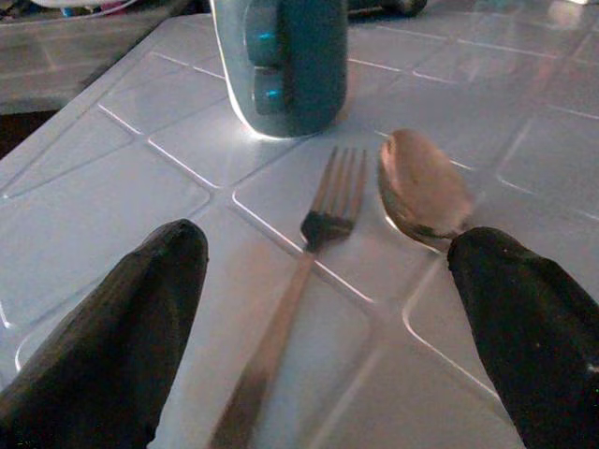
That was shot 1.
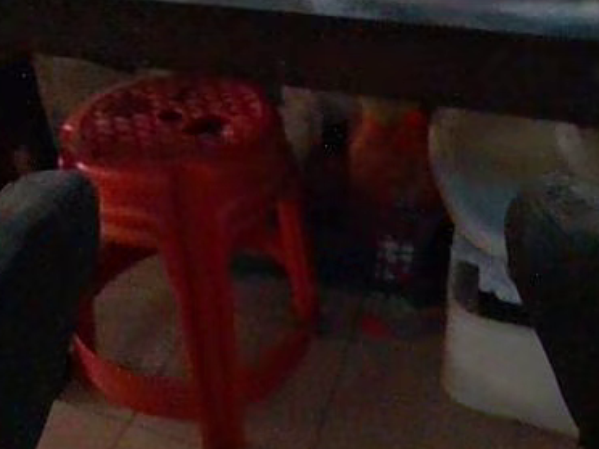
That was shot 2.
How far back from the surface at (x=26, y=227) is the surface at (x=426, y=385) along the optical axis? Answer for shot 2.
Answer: 0.964 m farther.
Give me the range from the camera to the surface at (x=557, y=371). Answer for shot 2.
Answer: Roughly 0.091 m from the viewpoint.
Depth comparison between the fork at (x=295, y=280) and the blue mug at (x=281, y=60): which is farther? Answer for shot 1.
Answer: The blue mug is the farther one.
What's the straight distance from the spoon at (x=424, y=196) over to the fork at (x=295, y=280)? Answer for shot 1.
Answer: About 0.064 m, straight-line.
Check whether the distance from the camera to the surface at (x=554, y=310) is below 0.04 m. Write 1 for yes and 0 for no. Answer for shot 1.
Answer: 0
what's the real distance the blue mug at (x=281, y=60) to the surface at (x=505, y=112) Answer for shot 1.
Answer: About 0.153 m, straight-line.
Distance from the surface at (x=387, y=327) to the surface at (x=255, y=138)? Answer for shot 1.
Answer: It's about 0.156 m.
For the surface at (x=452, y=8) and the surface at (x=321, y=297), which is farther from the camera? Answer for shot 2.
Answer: The surface at (x=321, y=297) is further away.
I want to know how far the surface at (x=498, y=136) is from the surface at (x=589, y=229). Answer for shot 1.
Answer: About 0.082 m.
